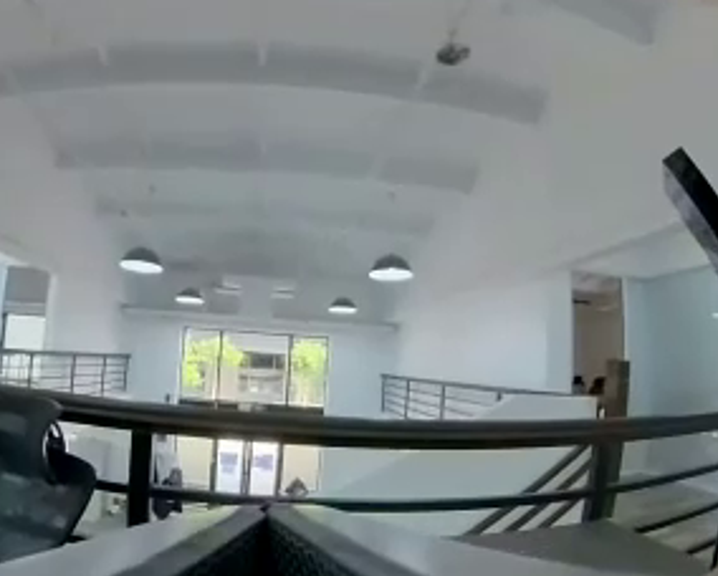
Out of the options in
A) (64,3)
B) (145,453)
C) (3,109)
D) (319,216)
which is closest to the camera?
(145,453)

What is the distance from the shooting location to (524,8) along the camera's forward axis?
2.44 metres

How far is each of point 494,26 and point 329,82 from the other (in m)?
1.52

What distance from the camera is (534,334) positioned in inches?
176.02

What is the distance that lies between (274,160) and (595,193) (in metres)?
3.62

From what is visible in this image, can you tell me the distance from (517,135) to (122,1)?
13.885 ft

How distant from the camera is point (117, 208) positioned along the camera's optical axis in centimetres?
561.9

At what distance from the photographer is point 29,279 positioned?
4386mm

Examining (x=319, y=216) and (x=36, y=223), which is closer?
(x=36, y=223)

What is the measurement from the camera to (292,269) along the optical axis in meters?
7.48

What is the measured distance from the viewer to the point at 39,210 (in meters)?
3.89

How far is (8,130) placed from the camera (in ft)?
10.11

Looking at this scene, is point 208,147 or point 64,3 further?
point 208,147

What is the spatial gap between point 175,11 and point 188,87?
0.82 m

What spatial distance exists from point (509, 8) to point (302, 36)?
167.4cm

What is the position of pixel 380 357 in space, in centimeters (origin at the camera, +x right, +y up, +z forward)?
(47.6, -146.3, 812.6)

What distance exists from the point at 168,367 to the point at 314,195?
4362 mm

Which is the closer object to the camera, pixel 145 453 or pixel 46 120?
pixel 145 453

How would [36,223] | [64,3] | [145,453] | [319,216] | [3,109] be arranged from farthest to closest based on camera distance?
[319,216] → [36,223] → [3,109] → [64,3] → [145,453]

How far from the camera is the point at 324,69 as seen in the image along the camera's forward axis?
3453 millimetres

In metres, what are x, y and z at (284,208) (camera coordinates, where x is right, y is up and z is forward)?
(-1.193, 1.327, 6.180)

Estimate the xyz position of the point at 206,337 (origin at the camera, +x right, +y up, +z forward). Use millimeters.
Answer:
(-2997, -971, 7094)

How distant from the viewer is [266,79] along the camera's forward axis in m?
3.34
